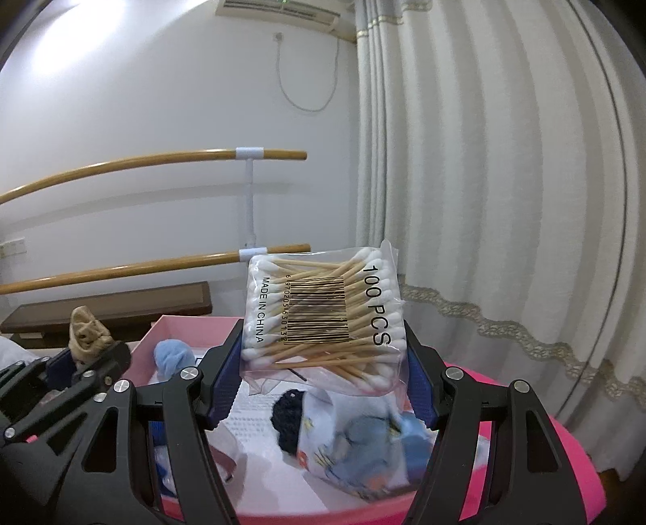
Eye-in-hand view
Given the surface at (x=302, y=350) and the surface at (x=151, y=167), return the one closer to the camera.
Options: the surface at (x=151, y=167) | the surface at (x=302, y=350)
Answer: the surface at (x=302, y=350)
From the camera's viewpoint, is the surface at (x=423, y=118) closer in than the surface at (x=354, y=149)?
Options: Yes | No
Answer: Yes
For the surface at (x=295, y=328) and the surface at (x=496, y=301), whose distance to the camera is larger?
Options: the surface at (x=295, y=328) | the surface at (x=496, y=301)
Answer: the surface at (x=496, y=301)
Can you estimate how far the surface at (x=496, y=301) is from the surface at (x=295, y=328)?
Options: 98cm | 47cm
Answer: 98cm
